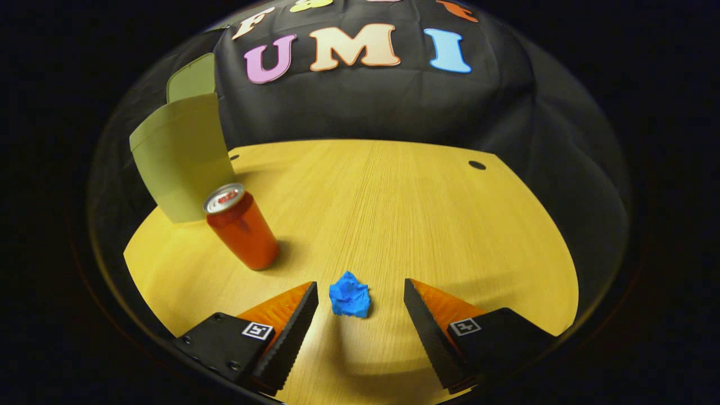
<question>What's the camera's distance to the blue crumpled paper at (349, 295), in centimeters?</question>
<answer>17.5 cm</answer>
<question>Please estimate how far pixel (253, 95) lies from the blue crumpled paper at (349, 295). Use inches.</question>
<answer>37.2 in</answer>
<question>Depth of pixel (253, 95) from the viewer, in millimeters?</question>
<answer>557 mm</answer>
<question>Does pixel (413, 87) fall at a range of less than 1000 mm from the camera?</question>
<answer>yep</answer>
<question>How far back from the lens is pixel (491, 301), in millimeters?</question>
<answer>156 mm</answer>
